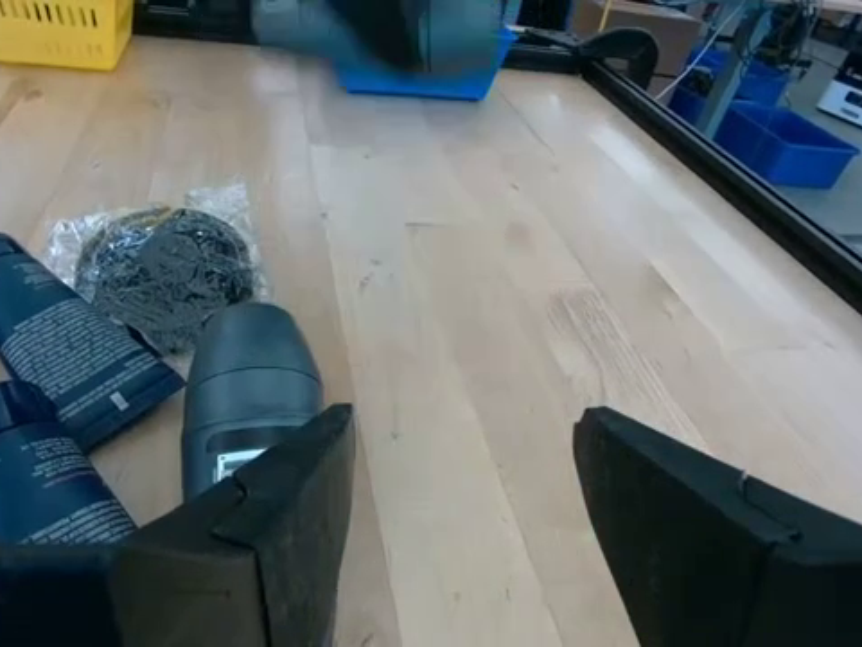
[INFO] the grey-capped bottle at (246, 405) left-right offset: left 5.7 centimetres
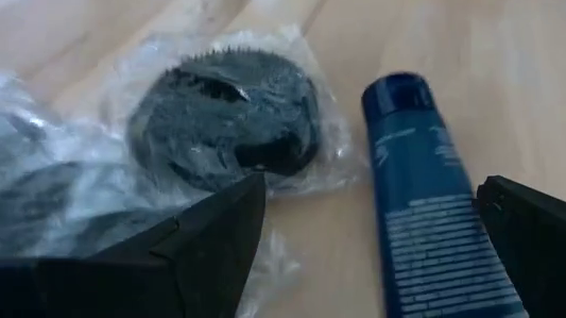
[INFO] the dark-blue travel tube at (422, 200) left-right offset: right 1.5 centimetres
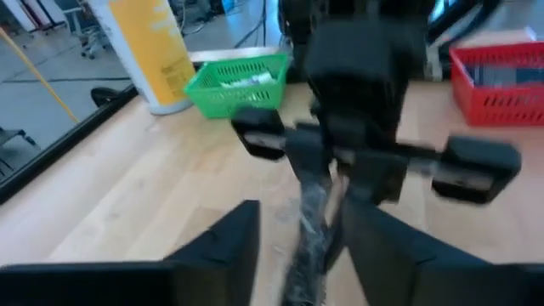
[INFO] the bag at (310, 222) left-right offset: right 1.0 centimetres
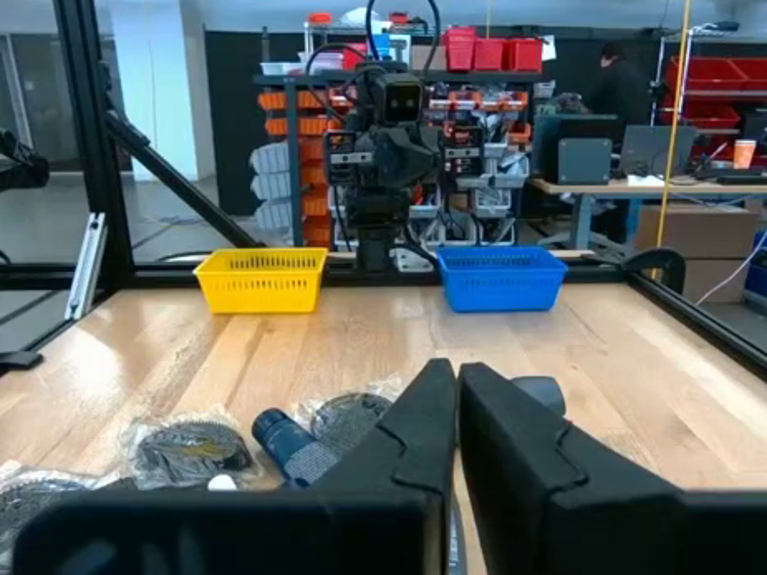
[INFO] the grey-blue mini bottle at (290, 446) left-right offset: left 8.3 centimetres
